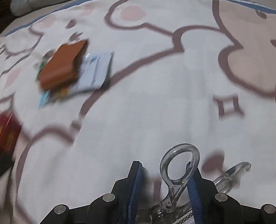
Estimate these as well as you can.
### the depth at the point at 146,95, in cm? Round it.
~15 cm.

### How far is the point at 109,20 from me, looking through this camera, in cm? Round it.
~24 cm.

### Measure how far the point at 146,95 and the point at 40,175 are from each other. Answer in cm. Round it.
~13 cm.

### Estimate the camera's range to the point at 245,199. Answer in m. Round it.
~0.09 m.

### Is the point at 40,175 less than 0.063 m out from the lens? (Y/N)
N.

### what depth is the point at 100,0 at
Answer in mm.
~274 mm.

